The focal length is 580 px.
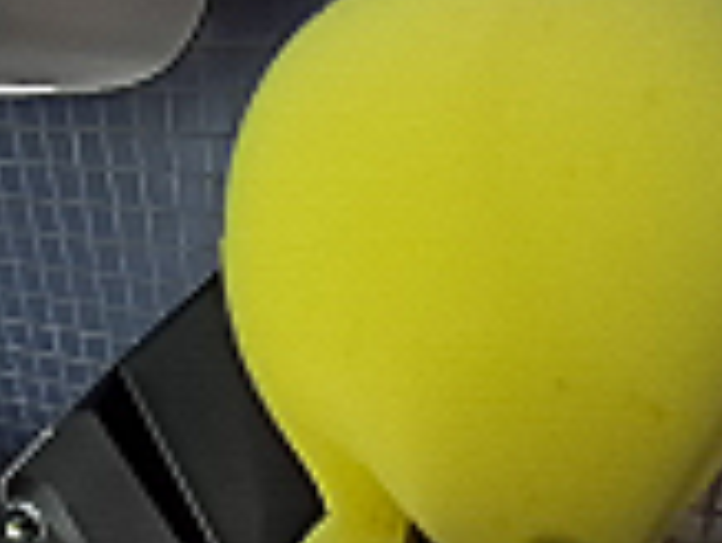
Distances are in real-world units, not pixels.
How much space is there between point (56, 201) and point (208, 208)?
0.256m

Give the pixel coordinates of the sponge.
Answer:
[526, 261]

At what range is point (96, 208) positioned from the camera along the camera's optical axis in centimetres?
81.4

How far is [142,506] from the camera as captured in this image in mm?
551

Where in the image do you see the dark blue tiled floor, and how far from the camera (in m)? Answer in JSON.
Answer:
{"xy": [43, 241], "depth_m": 0.873}

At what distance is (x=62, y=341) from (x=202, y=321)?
53.0cm

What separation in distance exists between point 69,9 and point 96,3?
0.031 meters

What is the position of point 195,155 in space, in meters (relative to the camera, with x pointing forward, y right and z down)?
(0.731, -0.208, -0.146)

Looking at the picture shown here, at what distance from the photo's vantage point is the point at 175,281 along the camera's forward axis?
31.87 inches

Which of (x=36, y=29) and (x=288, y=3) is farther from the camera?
(x=288, y=3)

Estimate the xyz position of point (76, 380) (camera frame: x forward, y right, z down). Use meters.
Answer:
(0.949, -0.466, 0.179)

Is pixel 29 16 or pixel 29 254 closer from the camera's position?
pixel 29 16

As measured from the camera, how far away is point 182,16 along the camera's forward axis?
2.067ft

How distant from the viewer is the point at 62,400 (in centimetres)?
97.7

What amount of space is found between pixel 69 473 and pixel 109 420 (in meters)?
0.078

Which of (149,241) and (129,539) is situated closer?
(129,539)

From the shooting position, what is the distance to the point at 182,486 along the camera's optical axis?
0.564 meters

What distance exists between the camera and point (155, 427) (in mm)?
573

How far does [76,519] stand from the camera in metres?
0.590
